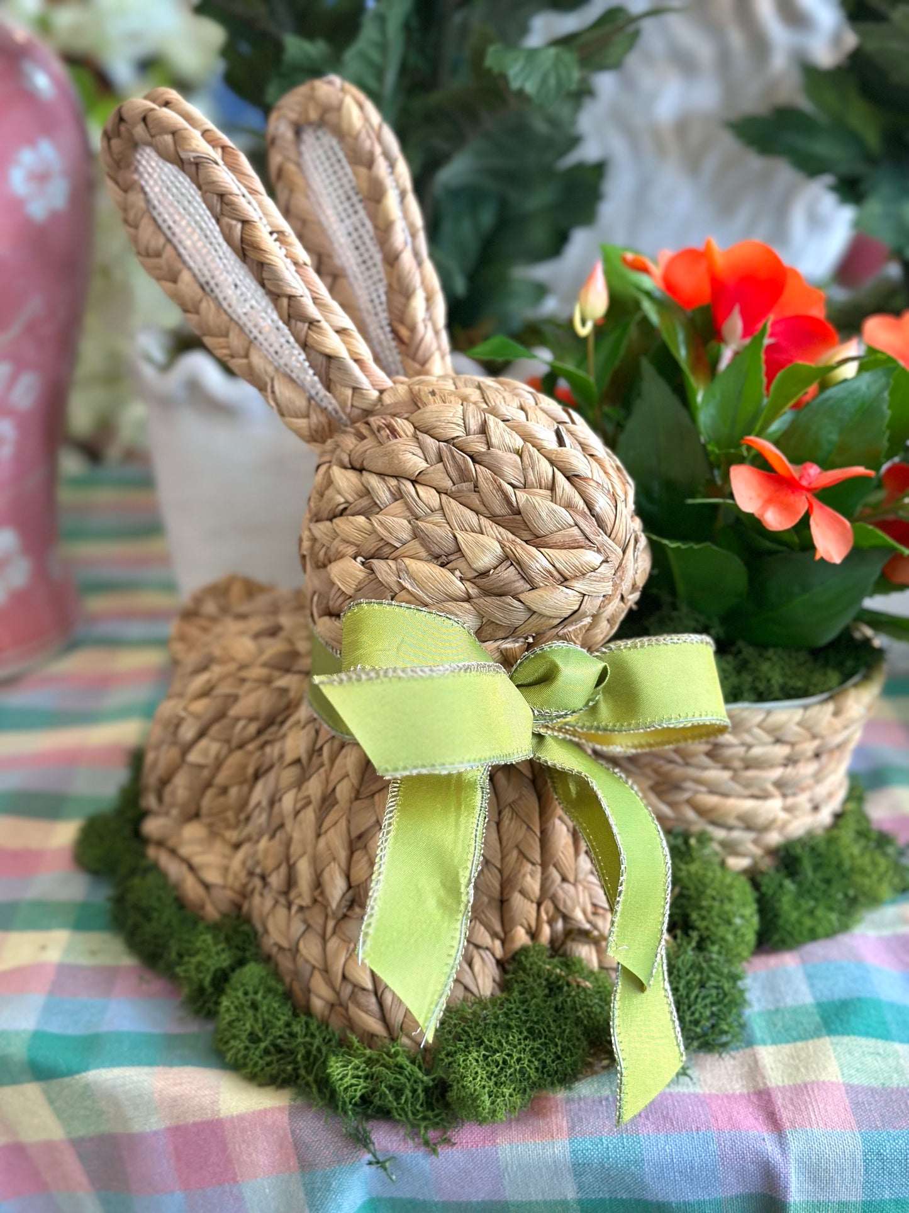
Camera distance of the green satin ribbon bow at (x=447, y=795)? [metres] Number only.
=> 0.580
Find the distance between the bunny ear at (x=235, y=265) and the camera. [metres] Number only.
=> 0.621
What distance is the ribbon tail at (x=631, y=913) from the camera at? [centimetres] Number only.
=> 59.1
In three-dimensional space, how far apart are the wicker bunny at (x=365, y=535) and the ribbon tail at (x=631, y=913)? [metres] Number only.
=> 0.178
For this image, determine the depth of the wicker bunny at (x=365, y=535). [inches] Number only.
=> 22.9
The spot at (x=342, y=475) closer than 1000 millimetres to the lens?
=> Yep
